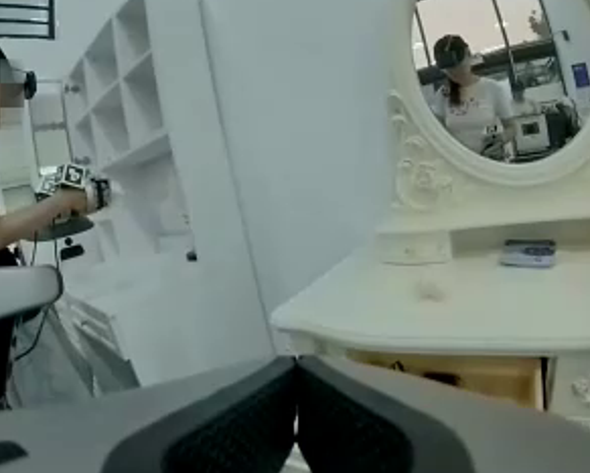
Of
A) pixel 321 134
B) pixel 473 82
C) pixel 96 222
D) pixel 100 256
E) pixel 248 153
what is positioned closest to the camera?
pixel 473 82

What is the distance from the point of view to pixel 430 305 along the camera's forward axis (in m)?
0.507

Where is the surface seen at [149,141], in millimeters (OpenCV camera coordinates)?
(-556, -355, 1062)

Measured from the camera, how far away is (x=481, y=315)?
0.433m

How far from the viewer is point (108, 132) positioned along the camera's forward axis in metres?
1.399

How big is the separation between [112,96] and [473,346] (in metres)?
1.584

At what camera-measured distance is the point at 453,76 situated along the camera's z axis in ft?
2.141

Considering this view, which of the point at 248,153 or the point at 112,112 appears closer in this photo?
the point at 248,153

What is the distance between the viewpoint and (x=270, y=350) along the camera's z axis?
136.3cm

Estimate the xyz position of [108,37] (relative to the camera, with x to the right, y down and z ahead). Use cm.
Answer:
(-90.1, -93.5, 115.6)

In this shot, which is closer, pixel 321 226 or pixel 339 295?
pixel 339 295

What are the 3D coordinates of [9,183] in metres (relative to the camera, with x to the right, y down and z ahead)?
(-2.000, -0.324, 1.661)

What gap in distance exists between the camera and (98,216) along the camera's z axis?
5.203 feet

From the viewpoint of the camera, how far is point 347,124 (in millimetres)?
863

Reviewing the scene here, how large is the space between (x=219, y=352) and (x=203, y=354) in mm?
77

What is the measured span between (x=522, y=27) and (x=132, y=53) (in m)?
1.408

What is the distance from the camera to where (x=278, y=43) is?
90.9 cm

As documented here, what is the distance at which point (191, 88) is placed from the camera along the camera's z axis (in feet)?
3.414

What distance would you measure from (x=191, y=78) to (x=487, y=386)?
1.265m

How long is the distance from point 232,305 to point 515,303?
0.981 metres

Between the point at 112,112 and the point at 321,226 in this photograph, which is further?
the point at 112,112

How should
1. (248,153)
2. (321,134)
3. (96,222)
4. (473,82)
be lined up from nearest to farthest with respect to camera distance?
1. (473,82)
2. (321,134)
3. (248,153)
4. (96,222)

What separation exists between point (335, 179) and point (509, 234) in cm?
51.8
